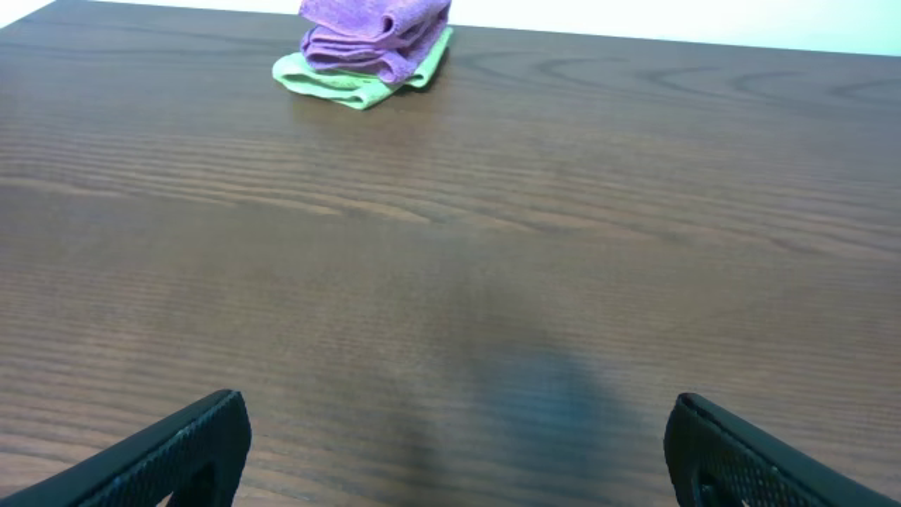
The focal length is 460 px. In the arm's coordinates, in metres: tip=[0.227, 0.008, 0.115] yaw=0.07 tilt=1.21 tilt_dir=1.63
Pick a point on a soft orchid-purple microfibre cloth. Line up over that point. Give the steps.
Soft orchid-purple microfibre cloth: pixel (363, 58)
Going straight down, the gripper lands: below the image
Error right in the image ≈ -0.077 m
Error up in the image ≈ 0.357 m
Image right, in the arm's axes = (cos(yaw), sin(yaw)) = (cos(0.07), sin(0.07)) = (0.998, 0.070)
Image up, in the arm's axes = (-sin(yaw), cos(yaw)) = (-0.070, 0.998)
Move = error right × image right + error up × image up = -0.077 × (0.998, 0.070) + 0.357 × (-0.070, 0.998) = (-0.102, 0.351) m
New position = tip + move = (0.227, 0.008) + (-0.102, 0.351) = (0.125, 0.359) m
Distance to move = √((-0.102)² + 0.351²) = 0.366 m
Lined up to begin with (within 0.02 m)? 0.366 ≥ 0.02, so no
